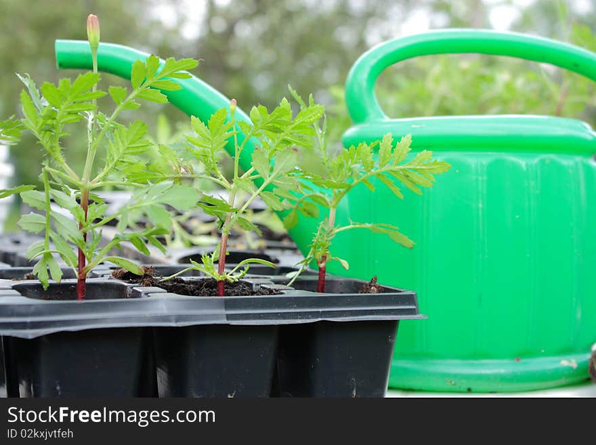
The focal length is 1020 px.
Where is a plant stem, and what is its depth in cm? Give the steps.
Position in the image: (84, 183)
Edges: (78, 299), (95, 47)
Apparent span = √((95 − 78)² + (299 − 47)²) = 253 px
Real span ≈ 10.7 cm
Distance from the camera = focal length × real span ÷ apparent span = 1020 × 10.7 ÷ 253 = 43.1 cm
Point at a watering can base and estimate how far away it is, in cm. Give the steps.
Position in the image: (489, 373)
Edges: (390, 376), (586, 370)
Apparent span = √((586 − 390)² + (376 − 370)²) = 196 px
Real span ≈ 10.4 cm
Distance from the camera = focal length × real span ÷ apparent span = 1020 × 10.4 ÷ 196 = 54.1 cm
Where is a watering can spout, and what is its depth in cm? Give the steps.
Position in the image: (122, 67)
Edges: (56, 40), (252, 144)
Apparent span = √((252 − 56)² + (144 − 40)²) = 222 px
Real span ≈ 11.6 cm
Distance from the camera = focal length × real span ÷ apparent span = 1020 × 11.6 ÷ 222 = 53.3 cm
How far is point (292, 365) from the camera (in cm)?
45.6
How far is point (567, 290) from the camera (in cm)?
55.1
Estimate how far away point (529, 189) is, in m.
0.545
